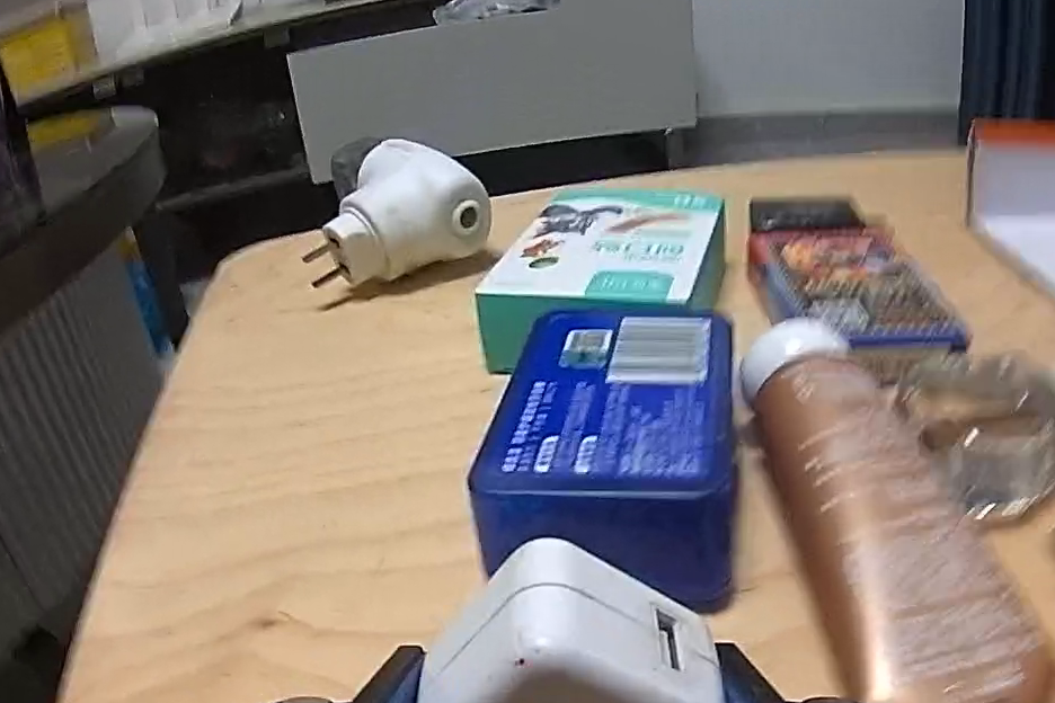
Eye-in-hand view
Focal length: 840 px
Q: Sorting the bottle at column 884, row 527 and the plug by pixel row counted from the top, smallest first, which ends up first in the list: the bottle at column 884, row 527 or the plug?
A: the plug
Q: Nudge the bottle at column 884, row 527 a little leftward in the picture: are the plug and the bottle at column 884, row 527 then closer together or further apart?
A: closer together
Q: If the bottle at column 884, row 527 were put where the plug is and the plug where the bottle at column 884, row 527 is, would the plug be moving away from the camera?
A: no
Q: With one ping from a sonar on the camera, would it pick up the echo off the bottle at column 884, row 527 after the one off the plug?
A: no
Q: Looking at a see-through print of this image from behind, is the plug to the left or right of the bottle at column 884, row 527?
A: right
